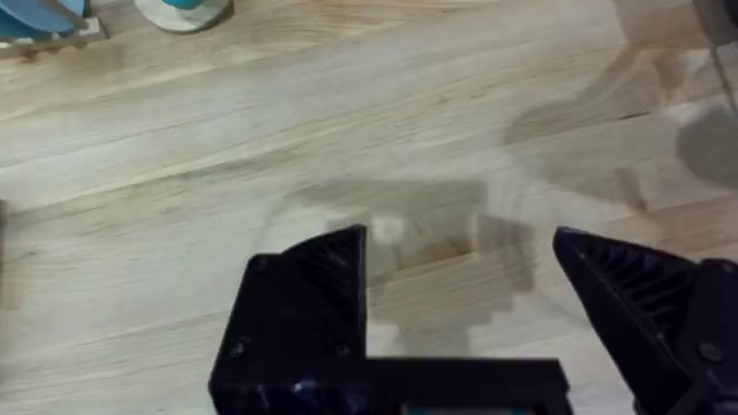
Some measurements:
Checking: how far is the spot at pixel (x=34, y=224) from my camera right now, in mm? 416
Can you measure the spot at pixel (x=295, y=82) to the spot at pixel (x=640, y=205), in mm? 347
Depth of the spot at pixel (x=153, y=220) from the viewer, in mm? 410
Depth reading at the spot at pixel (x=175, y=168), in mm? 413
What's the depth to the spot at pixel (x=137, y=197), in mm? 413
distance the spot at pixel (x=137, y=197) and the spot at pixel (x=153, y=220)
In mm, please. 28
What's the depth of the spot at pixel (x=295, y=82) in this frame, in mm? 413
